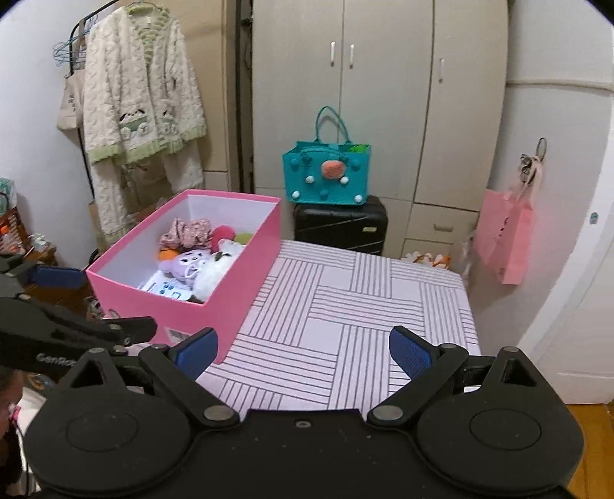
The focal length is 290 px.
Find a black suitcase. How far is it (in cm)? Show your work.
Position in the image: (348, 227)
Endpoints: (294, 211), (386, 227)
Apparent size = sqrt((386 - 294)^2 + (227 - 211)^2) = 93 px
True size: about 35.2 cm
Distance from the camera = focal length * true size / apparent size = 290 * 35.2 / 93 = 109.8 cm
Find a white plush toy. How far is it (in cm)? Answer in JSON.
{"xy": [214, 269], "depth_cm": 37.5}
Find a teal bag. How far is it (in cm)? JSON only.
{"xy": [321, 174], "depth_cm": 97.5}
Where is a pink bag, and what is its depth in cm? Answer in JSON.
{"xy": [502, 243], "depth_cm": 81.7}
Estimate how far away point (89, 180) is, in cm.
123.5
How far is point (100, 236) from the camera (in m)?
1.282
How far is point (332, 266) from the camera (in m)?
0.530
